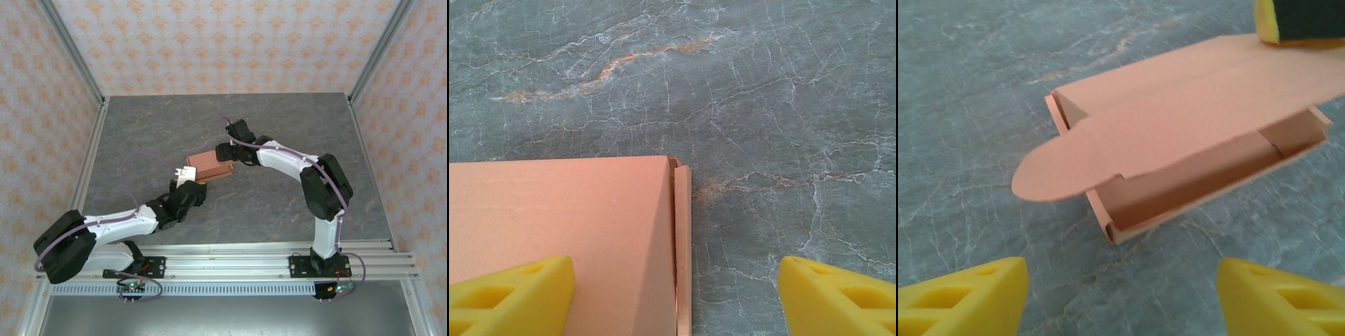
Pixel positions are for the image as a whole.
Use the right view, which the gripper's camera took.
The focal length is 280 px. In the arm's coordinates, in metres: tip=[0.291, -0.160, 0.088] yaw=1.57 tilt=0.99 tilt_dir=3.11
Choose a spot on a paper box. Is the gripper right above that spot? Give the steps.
Paper box: pixel (1177, 133)
Spot straight below the gripper: (1118, 297)
Offset right in the image ≈ 0.018 m
Offset up in the image ≈ 0.038 m
Image right, in the arm's axes = (cos(yaw), sin(yaw)) = (cos(1.57), sin(1.57)) = (0.001, 1.000)
Image up, in the arm's axes = (-sin(yaw), cos(yaw)) = (-1.000, 0.001)
Move = offset right * image right + offset up * image up = 0.018 * (0.001, 1.000) + 0.038 * (-1.000, 0.001) = (-0.038, 0.018) m
New position = tip + move = (0.291, -0.160) + (-0.038, 0.018) = (0.253, -0.142) m
Length of the move = sqrt((-0.038)^2 + 0.018^2) = 0.042 m
Lined up (within 0.02 m)? 0.042 >= 0.02, so no
